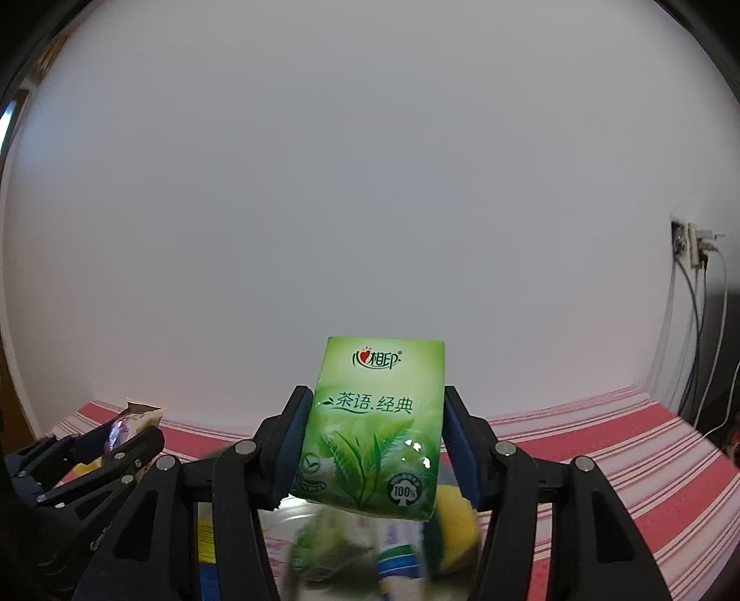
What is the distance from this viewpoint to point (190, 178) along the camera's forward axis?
29.9cm

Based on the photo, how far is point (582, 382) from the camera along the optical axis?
13.22 inches

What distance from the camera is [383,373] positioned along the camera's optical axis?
0.357ft

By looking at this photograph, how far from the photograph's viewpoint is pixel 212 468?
0.063 meters

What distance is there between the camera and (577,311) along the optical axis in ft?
1.026

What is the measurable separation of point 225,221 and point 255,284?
0.094 meters

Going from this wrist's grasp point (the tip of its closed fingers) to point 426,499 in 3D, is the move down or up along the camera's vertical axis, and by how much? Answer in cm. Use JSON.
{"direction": "down", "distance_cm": 2.6}

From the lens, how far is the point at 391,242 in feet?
1.016

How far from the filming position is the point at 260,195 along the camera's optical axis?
11.96 inches

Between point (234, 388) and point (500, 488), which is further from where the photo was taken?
point (234, 388)

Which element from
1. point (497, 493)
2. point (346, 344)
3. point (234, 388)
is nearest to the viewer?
point (497, 493)

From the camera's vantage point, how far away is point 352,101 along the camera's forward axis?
261 millimetres

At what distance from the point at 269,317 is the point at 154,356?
0.789 ft

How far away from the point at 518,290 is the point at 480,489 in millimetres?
299

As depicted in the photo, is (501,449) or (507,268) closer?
(501,449)

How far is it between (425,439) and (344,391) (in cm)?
3.5

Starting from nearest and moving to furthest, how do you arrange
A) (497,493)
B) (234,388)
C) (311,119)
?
(497,493) < (311,119) < (234,388)

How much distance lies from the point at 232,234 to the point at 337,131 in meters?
0.181

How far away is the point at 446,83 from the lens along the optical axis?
24.3 cm

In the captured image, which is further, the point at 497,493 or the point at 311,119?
the point at 311,119

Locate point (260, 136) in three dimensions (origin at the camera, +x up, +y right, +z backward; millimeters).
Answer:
(223, -137, -279)

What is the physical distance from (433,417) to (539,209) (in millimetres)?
308

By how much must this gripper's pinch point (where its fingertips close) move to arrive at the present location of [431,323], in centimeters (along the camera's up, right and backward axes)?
(2.8, 6.9, -20.0)

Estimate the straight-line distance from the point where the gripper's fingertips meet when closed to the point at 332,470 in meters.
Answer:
0.046

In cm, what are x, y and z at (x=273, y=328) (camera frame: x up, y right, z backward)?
(-1.5, -12.4, -34.3)

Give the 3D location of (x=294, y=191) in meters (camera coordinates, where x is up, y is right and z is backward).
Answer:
(0.146, -0.091, -0.300)

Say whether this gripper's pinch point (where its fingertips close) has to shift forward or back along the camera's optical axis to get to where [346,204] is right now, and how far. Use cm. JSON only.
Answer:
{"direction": "forward", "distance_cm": 17.2}
